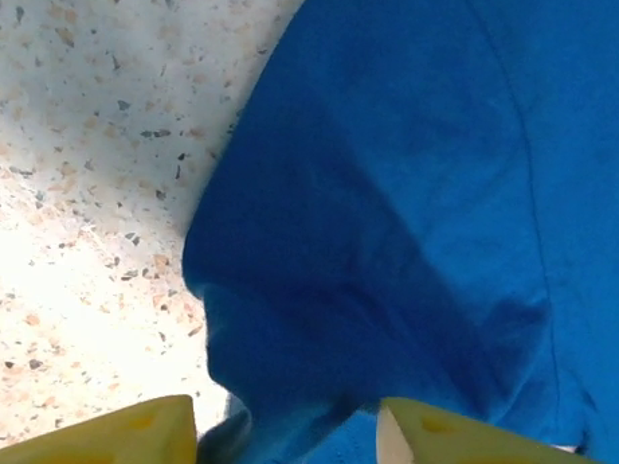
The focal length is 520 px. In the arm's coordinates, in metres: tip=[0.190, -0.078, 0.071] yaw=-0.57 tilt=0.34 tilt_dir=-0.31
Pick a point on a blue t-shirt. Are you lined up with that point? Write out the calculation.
Blue t-shirt: at (454, 213)
Where the gripper would land: (227, 297)
Error right in the picture ≈ 0.073 m
Error up in the picture ≈ 0.011 m
Picture right, in the arm's axes = (cos(yaw), sin(yaw)) = (cos(-0.57), sin(-0.57)) = (0.842, -0.540)
Picture up, in the arm's axes = (-sin(yaw), cos(yaw)) = (0.540, 0.842)
Move = error right × picture right + error up × picture up = 0.073 × (0.842, -0.540) + 0.011 × (0.540, 0.842) = (0.067, -0.030) m
New position = tip + move = (0.190, -0.078) + (0.067, -0.030) = (0.257, -0.108) m
Distance to move = √(0.067² + (-0.030)²) = 0.073 m
Lined up (within 0.02 m)? 0.073 ≥ 0.02, so no
